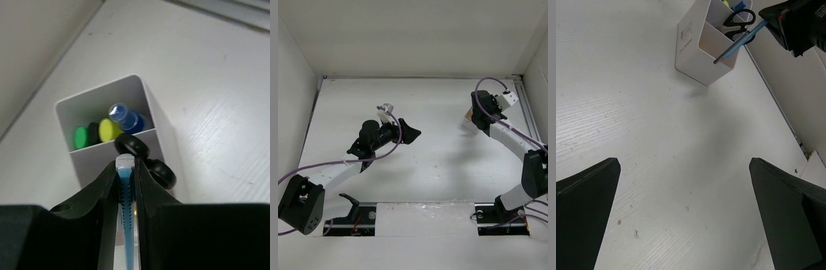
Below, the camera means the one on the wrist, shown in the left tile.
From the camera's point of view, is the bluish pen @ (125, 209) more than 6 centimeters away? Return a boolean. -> true
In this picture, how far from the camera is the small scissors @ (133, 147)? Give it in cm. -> 17.1 centimeters
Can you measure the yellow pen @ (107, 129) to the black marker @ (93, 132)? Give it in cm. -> 1.8 centimeters
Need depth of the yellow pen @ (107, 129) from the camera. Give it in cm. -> 22.0 centimeters
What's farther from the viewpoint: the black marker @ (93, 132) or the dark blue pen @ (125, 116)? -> the black marker
